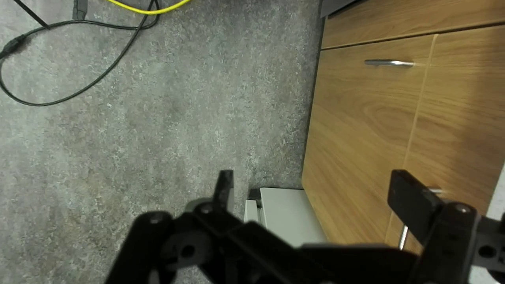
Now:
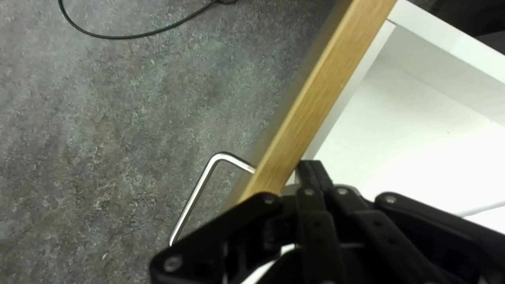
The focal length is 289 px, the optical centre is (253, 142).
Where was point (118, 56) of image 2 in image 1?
[77, 113]
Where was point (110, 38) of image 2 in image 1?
[63, 101]
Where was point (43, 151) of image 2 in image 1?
[51, 222]
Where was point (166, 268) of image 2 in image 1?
on the gripper
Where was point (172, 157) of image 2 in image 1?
[165, 179]
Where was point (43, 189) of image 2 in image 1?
[67, 255]
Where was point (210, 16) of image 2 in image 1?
[141, 44]
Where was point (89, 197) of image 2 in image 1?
[109, 244]
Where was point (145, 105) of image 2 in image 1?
[120, 145]
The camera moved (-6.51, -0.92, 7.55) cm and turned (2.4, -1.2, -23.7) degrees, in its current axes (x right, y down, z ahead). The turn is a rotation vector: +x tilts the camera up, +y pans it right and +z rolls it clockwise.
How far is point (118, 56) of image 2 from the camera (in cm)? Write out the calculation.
Same point in image 1: (77, 113)
Lens distortion: small
With the camera's turn undone = (77, 113) rotated by (-2.4, 1.2, 23.7) degrees = (110, 59)
Disparity in x = 110 − 118 = -8 px, too small to triangulate
Estimated depth ≈ 98.1 cm
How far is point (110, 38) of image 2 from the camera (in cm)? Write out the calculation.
Same point in image 1: (63, 101)
Lens distortion: small
With the camera's turn undone = (63, 101) rotated by (-2.4, 1.2, 23.7) degrees = (102, 43)
Disparity in x = 102 − 110 = -8 px, too small to triangulate
Estimated depth ≈ 97.1 cm
